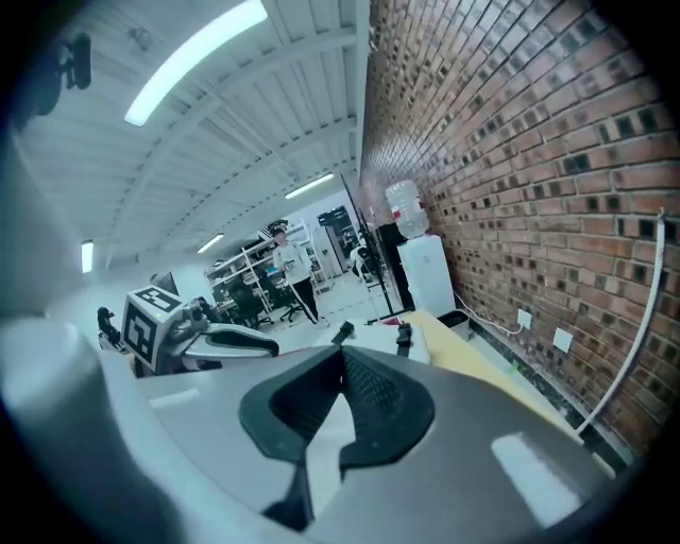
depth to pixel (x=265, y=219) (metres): 4.01
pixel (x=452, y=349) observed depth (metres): 0.30
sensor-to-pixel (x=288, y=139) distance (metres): 2.07
